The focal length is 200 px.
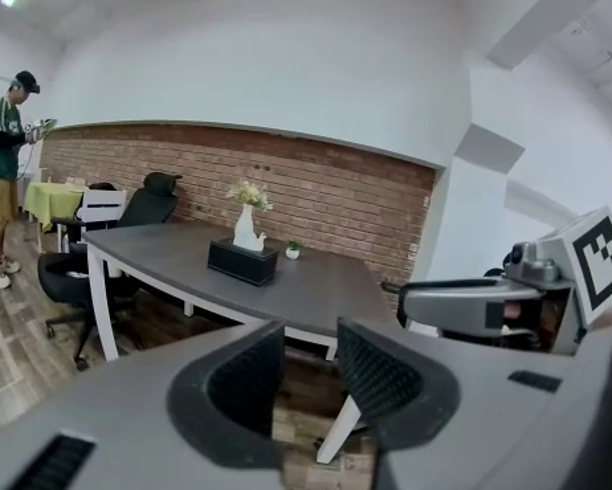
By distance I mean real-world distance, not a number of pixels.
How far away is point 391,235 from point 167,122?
180.8 cm

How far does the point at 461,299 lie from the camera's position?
0.388 ft

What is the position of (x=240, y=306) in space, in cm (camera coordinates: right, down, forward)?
(-16.9, 16.1, 50.2)

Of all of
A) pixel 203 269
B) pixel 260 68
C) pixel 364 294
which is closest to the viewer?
pixel 203 269

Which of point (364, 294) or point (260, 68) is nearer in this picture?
point (364, 294)

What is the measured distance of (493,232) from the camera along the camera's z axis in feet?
2.960

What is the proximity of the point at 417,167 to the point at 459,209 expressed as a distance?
0.373 meters

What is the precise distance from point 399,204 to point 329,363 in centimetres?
118.9

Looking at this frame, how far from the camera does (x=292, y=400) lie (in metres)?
1.005

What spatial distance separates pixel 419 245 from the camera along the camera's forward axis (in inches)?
46.39

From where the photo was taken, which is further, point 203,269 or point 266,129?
point 266,129

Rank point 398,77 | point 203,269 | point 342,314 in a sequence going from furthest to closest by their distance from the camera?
1. point 398,77
2. point 203,269
3. point 342,314

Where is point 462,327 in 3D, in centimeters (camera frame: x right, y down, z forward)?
(11.1, 6.2, 11.7)

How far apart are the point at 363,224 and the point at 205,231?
3.116 feet

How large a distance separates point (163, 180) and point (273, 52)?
1117 millimetres

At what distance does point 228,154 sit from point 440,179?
4.531 feet

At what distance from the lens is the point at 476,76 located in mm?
638

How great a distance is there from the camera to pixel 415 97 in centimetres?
89.8

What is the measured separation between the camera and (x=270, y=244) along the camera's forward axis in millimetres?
1152

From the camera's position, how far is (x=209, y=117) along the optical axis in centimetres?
108.2

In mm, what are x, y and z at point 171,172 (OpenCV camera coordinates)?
(-1042, -535, 1319)

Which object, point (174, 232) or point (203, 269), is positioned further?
point (174, 232)

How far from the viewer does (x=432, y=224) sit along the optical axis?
1.056m
